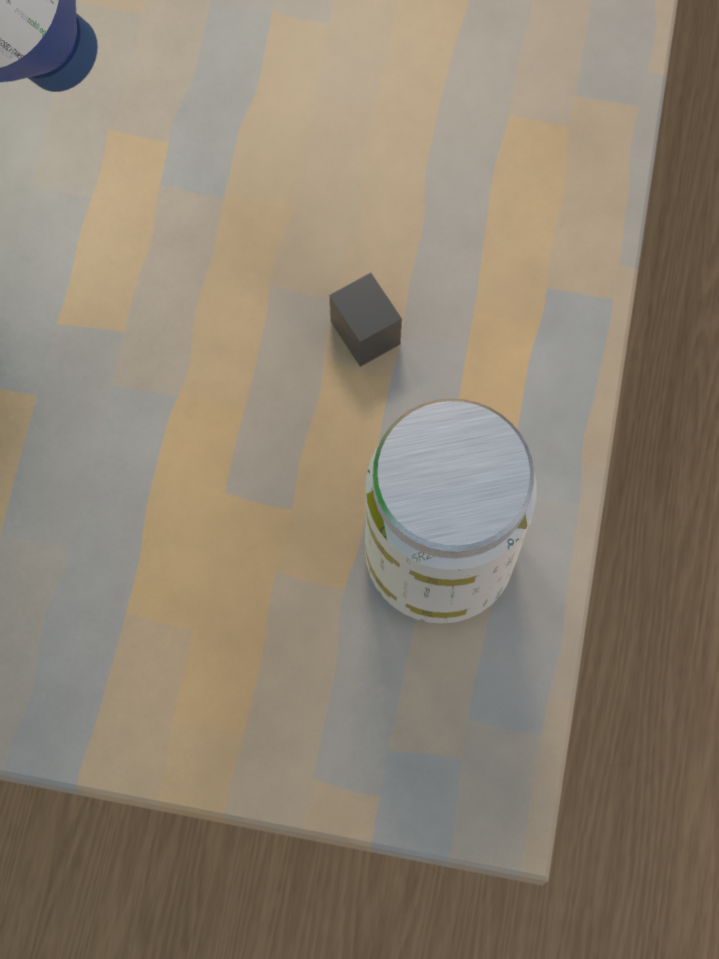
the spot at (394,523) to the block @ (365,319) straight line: 0.162 meters
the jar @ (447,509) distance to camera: 0.640 meters
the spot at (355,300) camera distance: 0.772 meters
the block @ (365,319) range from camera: 0.768 meters
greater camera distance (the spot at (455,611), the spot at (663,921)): the spot at (663,921)
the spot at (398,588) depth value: 0.711 meters
